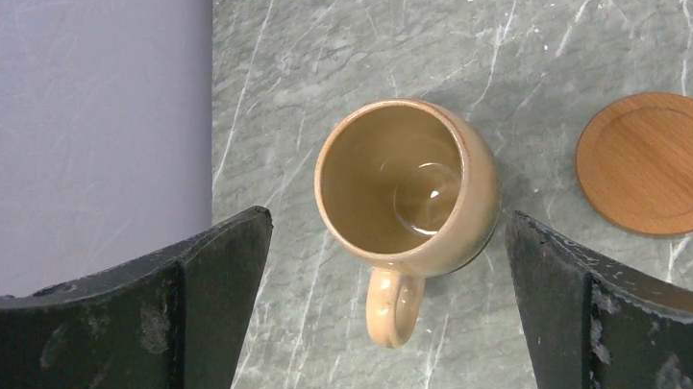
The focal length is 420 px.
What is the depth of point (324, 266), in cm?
31.8
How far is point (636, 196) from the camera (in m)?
0.25
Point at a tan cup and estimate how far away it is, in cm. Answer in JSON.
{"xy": [408, 192], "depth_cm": 29.9}
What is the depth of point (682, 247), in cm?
24.1
